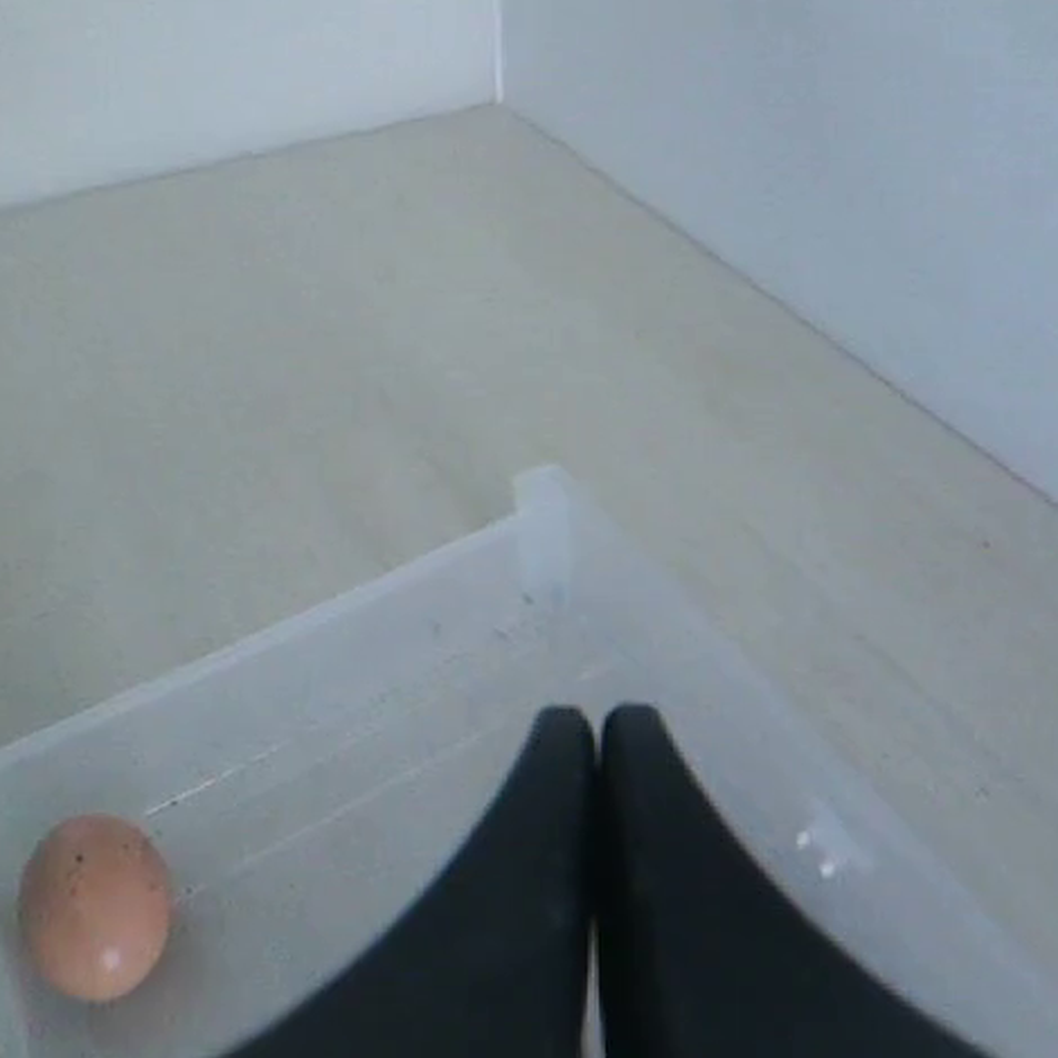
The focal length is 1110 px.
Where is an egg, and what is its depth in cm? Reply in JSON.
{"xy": [95, 901], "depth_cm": 33.1}
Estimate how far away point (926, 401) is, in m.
0.610
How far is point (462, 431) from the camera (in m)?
0.579
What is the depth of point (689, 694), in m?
0.454
